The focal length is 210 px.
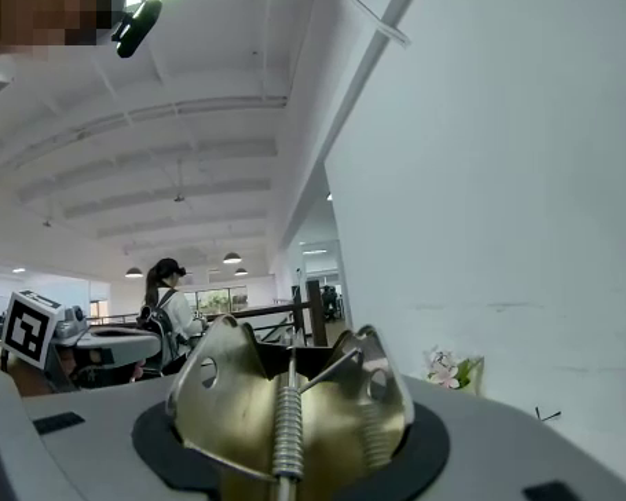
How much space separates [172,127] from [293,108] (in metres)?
1.915

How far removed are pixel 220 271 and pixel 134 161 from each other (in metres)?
3.784

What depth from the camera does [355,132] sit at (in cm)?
111.1

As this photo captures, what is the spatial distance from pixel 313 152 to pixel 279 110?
4.752 ft

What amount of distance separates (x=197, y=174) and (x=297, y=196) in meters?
2.686

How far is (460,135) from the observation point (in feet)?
1.725

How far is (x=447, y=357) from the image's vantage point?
524 mm

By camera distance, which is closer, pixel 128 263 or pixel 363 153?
pixel 363 153

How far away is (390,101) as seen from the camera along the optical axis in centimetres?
78.9

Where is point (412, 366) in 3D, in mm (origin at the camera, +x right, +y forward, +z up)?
(448, 803, -507)

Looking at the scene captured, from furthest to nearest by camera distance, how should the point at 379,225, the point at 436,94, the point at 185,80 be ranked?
the point at 185,80 → the point at 379,225 → the point at 436,94

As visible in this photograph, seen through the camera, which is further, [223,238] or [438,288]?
[223,238]

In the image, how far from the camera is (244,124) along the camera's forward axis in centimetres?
283.6

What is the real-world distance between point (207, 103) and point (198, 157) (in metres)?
1.324

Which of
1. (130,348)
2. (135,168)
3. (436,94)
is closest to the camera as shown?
(130,348)

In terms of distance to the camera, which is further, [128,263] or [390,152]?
[128,263]

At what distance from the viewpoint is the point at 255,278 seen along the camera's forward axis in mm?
5762

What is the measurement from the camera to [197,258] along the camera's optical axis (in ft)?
17.950

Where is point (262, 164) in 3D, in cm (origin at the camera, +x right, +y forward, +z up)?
(-100.8, 393.5, 175.9)

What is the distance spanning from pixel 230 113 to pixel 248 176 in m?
1.809

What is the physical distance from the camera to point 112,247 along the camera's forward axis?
4.696m

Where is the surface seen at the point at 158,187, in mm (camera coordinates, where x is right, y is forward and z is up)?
(-3488, 3873, 1481)

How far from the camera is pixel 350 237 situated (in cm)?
134.3
